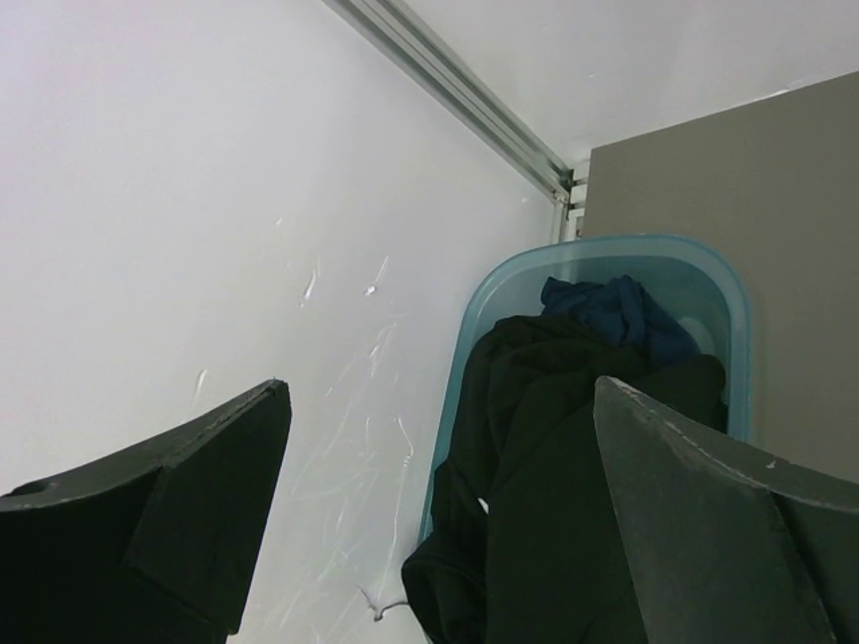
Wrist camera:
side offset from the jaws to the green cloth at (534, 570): Right by 66 mm.
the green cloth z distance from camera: 357 mm.
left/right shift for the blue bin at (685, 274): Right by 187 mm.
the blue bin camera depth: 398 mm.
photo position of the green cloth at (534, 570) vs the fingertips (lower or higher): Lower.
